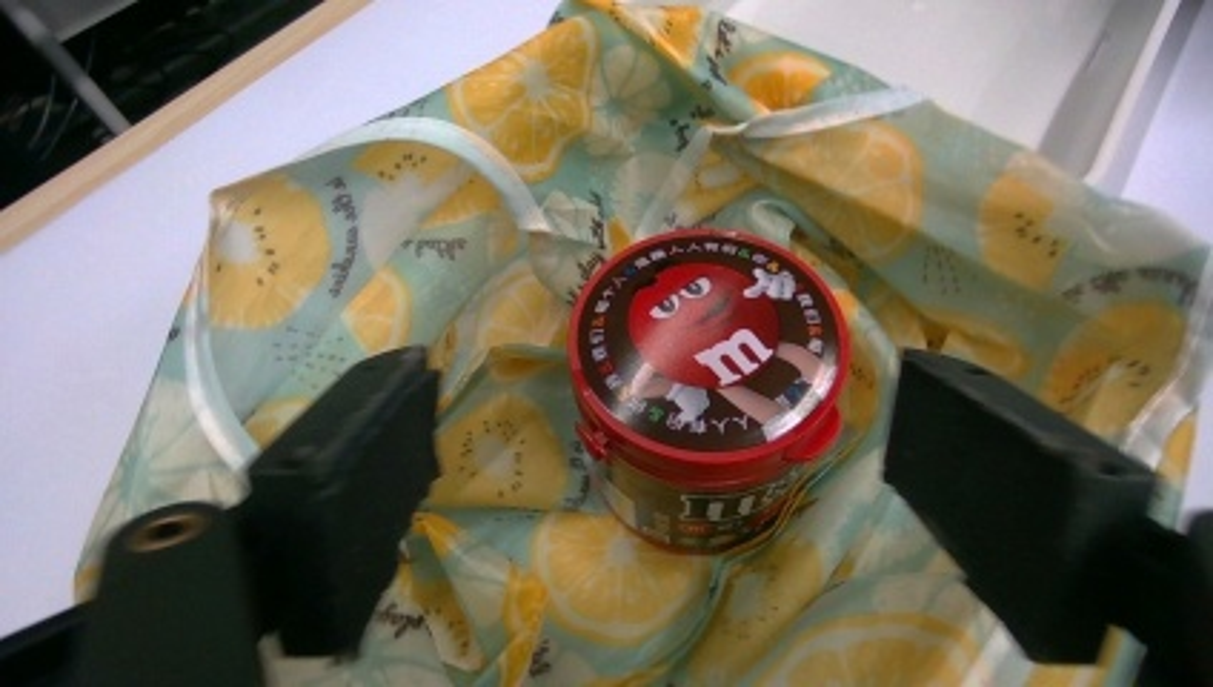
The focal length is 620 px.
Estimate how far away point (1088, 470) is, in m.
0.064
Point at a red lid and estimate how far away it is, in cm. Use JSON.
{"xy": [710, 350], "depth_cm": 13.8}
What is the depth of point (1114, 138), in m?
0.219
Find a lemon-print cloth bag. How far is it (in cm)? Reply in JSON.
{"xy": [653, 121], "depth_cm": 21.2}
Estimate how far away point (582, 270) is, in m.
0.190
